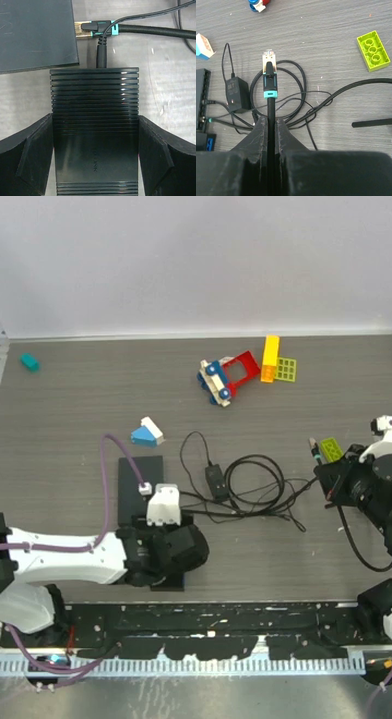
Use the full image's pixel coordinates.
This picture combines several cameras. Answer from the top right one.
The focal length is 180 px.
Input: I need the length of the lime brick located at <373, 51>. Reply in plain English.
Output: That's around 6.8 centimeters.
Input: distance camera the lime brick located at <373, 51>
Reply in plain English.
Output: The lime brick located at <373, 51> sits about 31.2 centimeters away.
